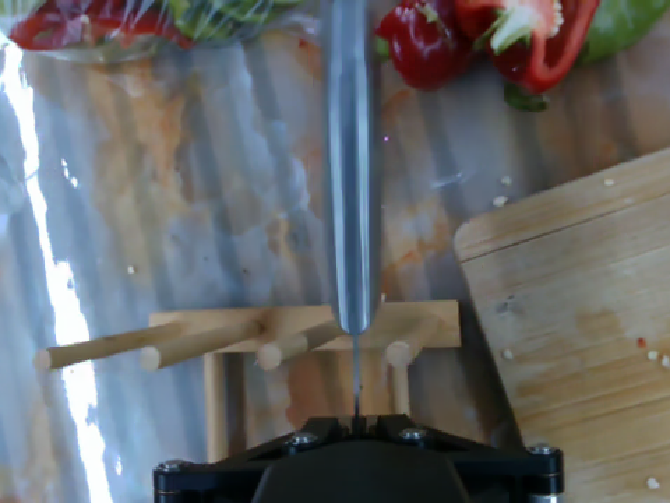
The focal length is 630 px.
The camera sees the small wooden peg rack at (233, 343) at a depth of 30.6 centimetres.
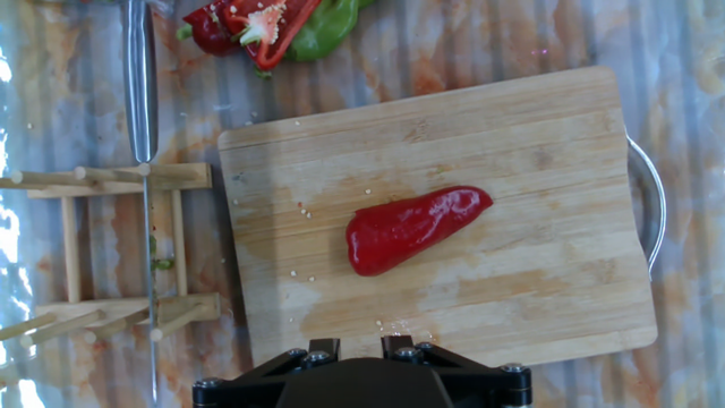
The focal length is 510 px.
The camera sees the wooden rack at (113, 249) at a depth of 45.8 centimetres.
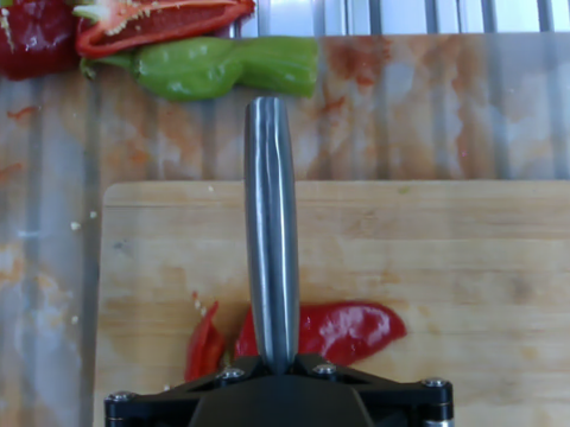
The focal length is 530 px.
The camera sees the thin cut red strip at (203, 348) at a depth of 32.6 centimetres.
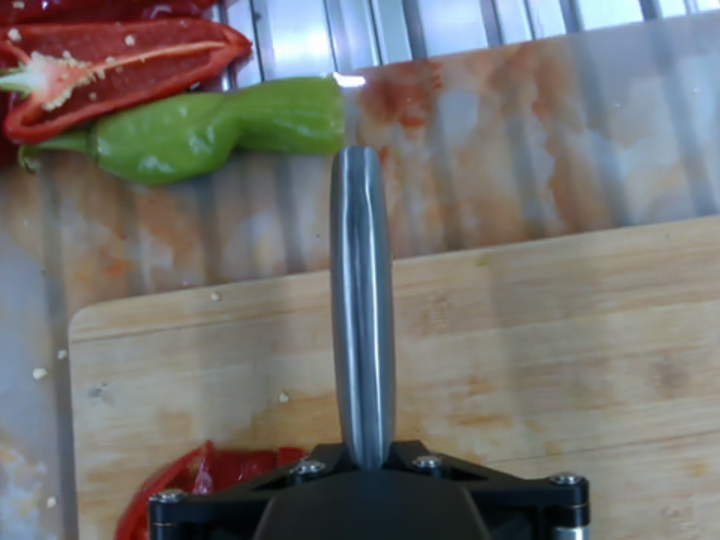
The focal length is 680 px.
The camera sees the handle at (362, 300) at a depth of 16.2 centimetres.
